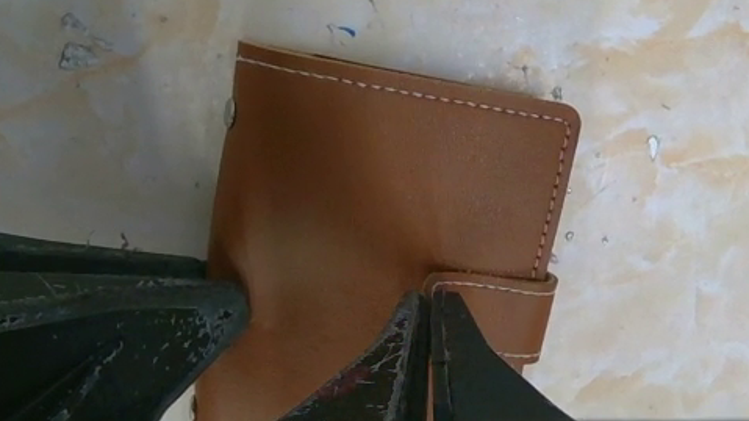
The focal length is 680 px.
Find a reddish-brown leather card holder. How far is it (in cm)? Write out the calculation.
Position in the image: (394, 172)
Edge pixels: (211, 234), (556, 286)
Size in pixels = sqrt((556 - 211)^2 + (286 - 234)^2) = 349 px
Physical size: about 8.5 cm
Distance = focal length * physical size / size in pixels = 680 * 8.5 / 349 = 16.6 cm
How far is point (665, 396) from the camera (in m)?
0.199
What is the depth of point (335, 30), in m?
0.156
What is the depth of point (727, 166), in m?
0.184
